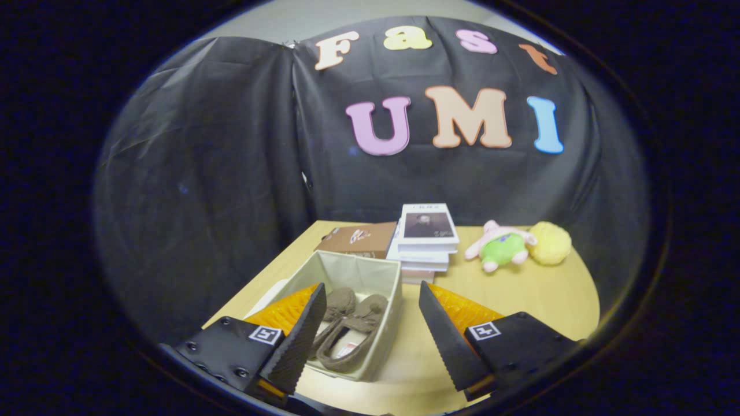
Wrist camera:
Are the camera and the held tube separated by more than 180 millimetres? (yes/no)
Not in frame
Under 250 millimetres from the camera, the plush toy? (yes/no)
No
